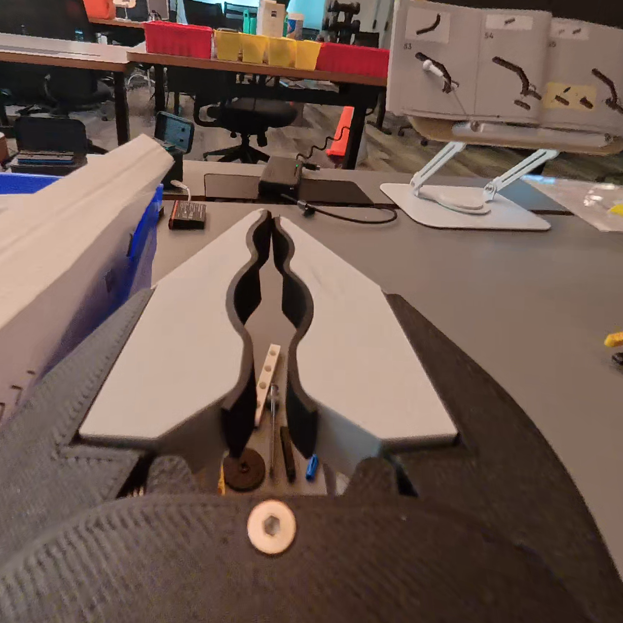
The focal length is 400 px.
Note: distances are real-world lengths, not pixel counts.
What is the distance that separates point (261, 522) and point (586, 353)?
1.338 feet

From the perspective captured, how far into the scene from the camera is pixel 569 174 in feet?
12.605

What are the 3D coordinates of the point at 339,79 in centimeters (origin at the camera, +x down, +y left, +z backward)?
(-98.3, -11.5, -156.3)

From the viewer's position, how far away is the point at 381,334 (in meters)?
0.087

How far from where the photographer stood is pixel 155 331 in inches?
3.28

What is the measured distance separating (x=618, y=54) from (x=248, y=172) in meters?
0.513

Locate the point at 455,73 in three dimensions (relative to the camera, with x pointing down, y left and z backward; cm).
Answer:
(-27.8, -16.5, -44.1)

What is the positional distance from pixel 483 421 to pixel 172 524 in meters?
0.051

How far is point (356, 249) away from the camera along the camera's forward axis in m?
0.473

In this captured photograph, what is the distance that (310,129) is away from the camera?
3.976m

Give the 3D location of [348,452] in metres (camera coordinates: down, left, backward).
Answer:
(0.024, -0.006, -0.074)

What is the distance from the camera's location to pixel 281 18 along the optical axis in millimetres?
1728

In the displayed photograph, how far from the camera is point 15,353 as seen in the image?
10.8cm

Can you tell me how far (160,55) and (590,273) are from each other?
1.547 meters

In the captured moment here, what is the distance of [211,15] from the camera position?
78.74 inches

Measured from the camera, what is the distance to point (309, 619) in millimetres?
48

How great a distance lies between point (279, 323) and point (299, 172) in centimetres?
34.7

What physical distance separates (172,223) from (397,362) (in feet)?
1.334
